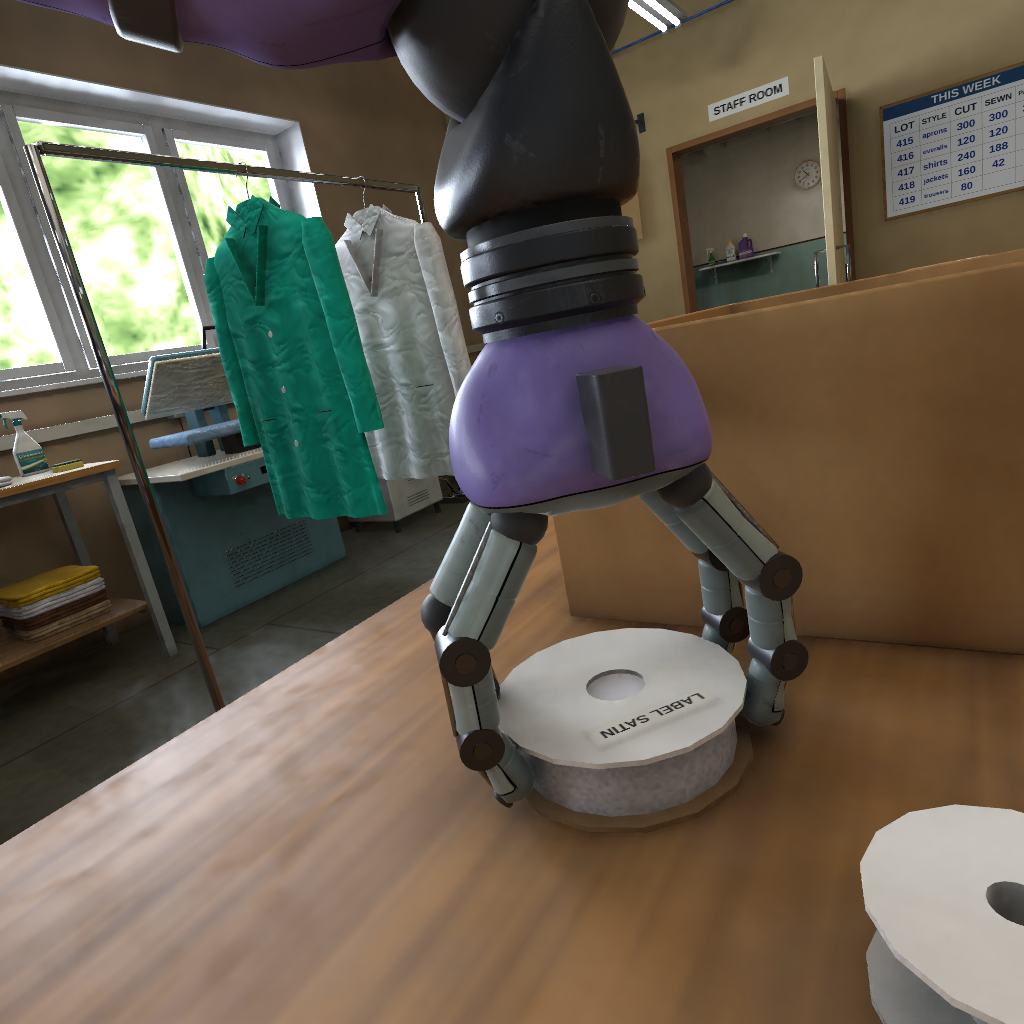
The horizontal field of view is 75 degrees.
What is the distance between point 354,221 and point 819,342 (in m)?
1.92

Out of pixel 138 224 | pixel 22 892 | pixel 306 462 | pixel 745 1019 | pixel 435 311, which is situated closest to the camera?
pixel 745 1019

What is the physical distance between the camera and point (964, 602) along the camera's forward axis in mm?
286

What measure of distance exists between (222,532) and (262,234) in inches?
77.61

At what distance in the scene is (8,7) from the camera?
295.4 centimetres

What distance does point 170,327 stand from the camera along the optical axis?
618.9 centimetres

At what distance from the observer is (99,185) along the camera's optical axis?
5.73 metres

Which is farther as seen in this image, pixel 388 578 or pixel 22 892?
pixel 388 578

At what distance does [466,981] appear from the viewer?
0.18 metres

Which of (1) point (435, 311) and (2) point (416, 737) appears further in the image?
(1) point (435, 311)

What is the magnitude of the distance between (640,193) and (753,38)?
1089 millimetres

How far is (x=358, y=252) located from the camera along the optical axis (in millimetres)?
1968

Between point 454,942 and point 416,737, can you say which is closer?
point 454,942

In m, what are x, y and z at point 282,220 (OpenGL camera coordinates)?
(-0.540, 0.686, -1.561)

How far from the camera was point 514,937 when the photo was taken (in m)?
0.20

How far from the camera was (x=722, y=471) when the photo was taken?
1.068ft

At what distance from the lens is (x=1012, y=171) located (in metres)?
3.67

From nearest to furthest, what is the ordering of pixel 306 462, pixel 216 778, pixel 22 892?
pixel 22 892 → pixel 216 778 → pixel 306 462

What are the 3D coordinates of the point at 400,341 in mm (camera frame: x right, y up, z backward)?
(-330, 505, -1966)

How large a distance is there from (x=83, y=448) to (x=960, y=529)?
12.073 ft

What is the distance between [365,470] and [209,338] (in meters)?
2.85

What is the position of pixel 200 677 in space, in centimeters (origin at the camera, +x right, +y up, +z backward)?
(-121.3, -64.4, -258.4)

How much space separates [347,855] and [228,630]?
10.125 ft
